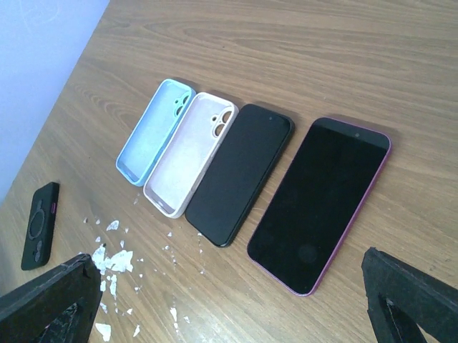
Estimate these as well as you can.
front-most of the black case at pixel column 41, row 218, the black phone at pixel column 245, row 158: The black phone
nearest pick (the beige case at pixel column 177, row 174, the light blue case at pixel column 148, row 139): The beige case
